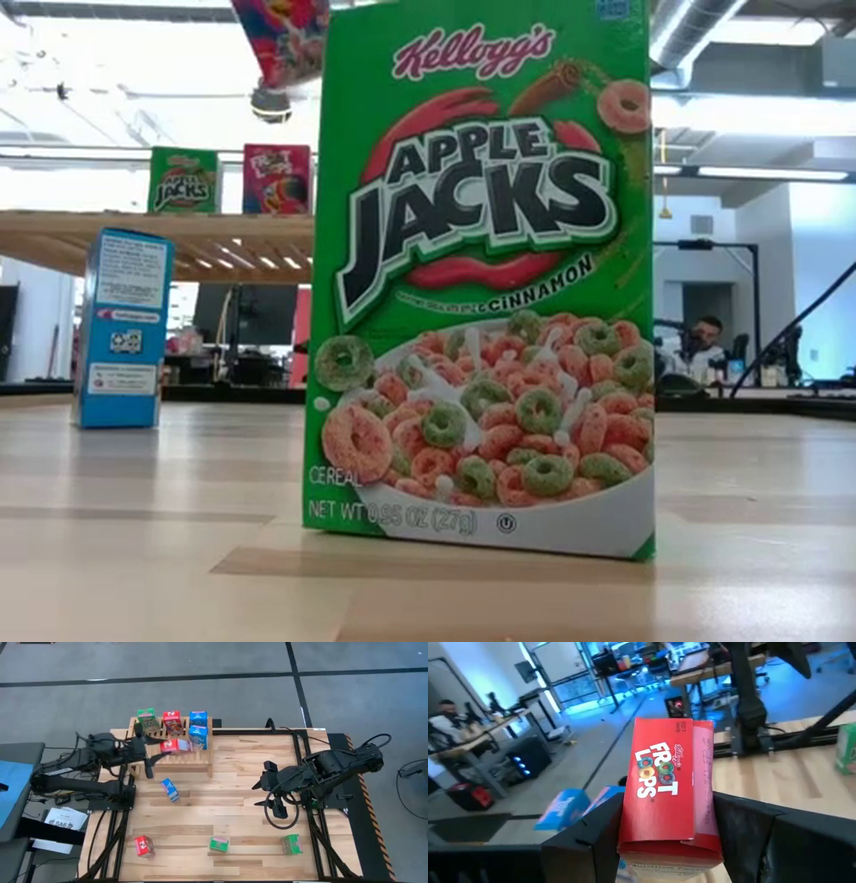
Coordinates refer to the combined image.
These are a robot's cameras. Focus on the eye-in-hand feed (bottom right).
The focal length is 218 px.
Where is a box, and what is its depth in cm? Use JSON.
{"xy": [666, 796], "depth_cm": 9.2}
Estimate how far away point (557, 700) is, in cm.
477.4
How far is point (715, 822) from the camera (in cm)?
8.9
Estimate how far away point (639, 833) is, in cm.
8.5
